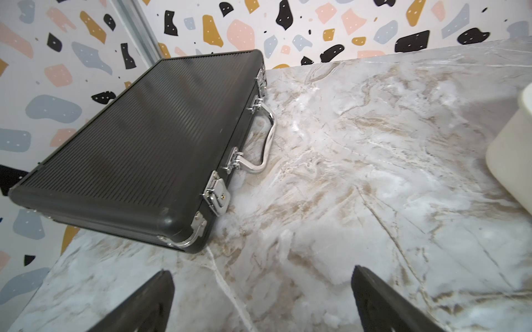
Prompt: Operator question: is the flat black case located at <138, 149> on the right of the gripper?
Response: No.

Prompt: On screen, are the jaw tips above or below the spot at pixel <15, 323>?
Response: Above.

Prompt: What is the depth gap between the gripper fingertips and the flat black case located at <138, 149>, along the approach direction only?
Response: Approximately 0.120 metres.

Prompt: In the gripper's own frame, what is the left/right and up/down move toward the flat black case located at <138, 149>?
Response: Left 0.128 metres, up 0.021 metres.

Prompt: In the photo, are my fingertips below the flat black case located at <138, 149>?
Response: Yes.

